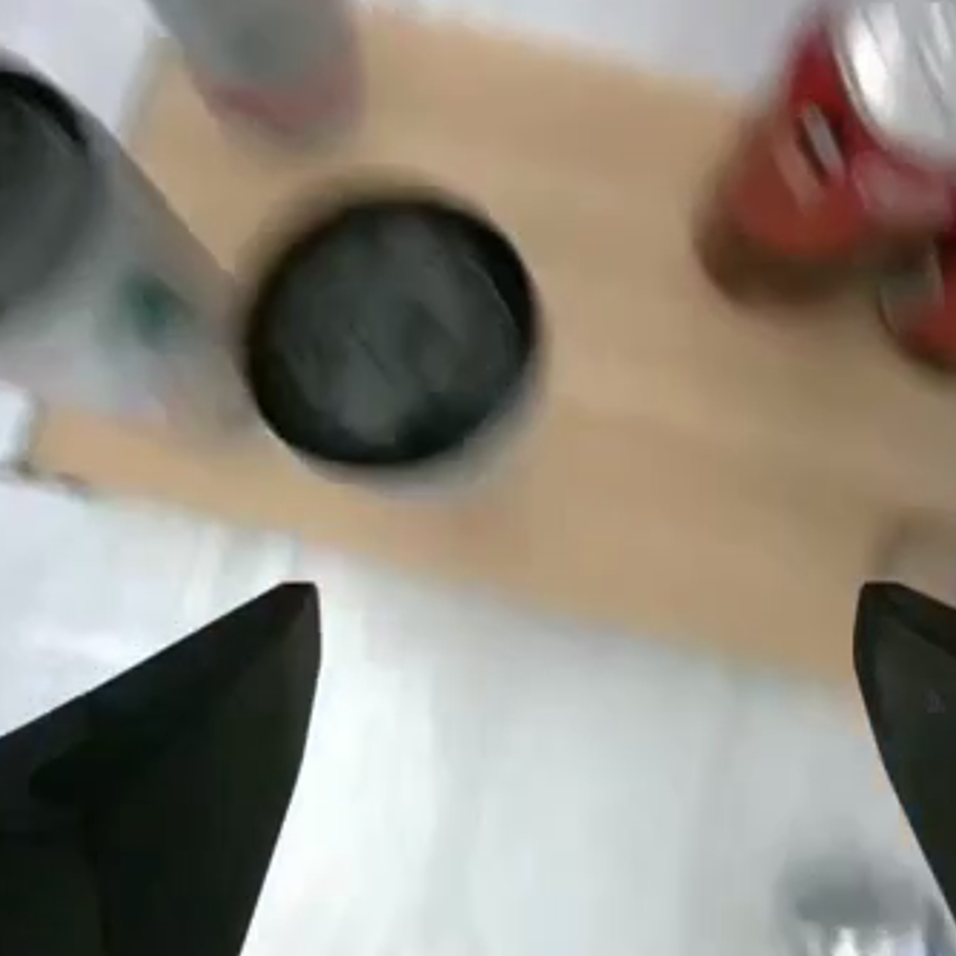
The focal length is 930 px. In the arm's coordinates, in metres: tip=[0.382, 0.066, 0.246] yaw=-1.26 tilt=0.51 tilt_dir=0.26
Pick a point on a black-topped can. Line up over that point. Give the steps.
Black-topped can: pixel (393, 333)
Spot straight below the gripper: (506, 614)
Offset right in the image ≈ -0.027 m
Offset up in the image ≈ 0.052 m
Image right, in the arm's axes = (cos(yaw), sin(yaw)) = (cos(-1.26), sin(-1.26)) = (0.306, -0.952)
Image up, in the arm's axes = (-sin(yaw), cos(yaw)) = (0.952, 0.306)
Move = offset right × image right + offset up × image up = -0.027 × (0.306, -0.952) + 0.052 × (0.952, 0.306) = (0.041, 0.042) m
Target = tip + move = (0.382, 0.066) + (0.041, 0.042) = (0.423, 0.108) m
Distance to move = √(0.041² + 0.042²) = 0.059 m
Lined up to begin with (within 0.02 m)? 0.059 ≥ 0.02, so no
